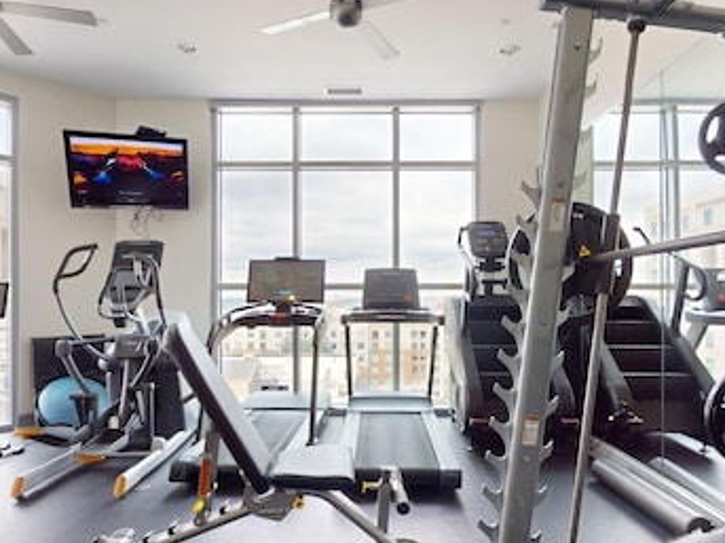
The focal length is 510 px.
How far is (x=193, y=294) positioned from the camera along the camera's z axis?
596cm

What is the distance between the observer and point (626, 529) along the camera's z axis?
270 centimetres

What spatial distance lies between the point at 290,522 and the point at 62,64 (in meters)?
4.85

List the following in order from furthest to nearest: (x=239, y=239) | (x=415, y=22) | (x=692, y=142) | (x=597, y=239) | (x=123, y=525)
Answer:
(x=239, y=239) > (x=415, y=22) > (x=692, y=142) > (x=123, y=525) > (x=597, y=239)

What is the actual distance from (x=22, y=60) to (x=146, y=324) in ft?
10.1

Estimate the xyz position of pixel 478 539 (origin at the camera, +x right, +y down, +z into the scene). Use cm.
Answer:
(61, 141, 259)

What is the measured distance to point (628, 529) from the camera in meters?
2.70

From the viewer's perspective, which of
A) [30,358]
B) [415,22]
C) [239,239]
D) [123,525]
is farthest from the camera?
[239,239]

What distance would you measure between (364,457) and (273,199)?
359 centimetres

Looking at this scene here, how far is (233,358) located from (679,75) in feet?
16.6

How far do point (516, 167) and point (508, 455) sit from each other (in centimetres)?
509

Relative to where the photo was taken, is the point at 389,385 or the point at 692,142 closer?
the point at 692,142

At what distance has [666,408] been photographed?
3.74 metres

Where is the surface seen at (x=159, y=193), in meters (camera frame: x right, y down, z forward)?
(-2.21, -0.84, 5.68)

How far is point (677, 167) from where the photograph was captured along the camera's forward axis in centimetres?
376

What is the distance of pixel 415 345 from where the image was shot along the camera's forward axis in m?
5.92

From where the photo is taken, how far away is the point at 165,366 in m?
4.33

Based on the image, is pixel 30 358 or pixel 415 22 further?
pixel 30 358

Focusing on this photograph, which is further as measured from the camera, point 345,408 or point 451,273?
point 451,273

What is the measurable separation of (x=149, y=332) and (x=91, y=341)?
913 mm

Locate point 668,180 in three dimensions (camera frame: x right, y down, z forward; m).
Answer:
(2.35, -0.68, 3.90)

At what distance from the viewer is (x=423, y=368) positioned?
19.2 feet

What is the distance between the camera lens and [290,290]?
4.48 meters
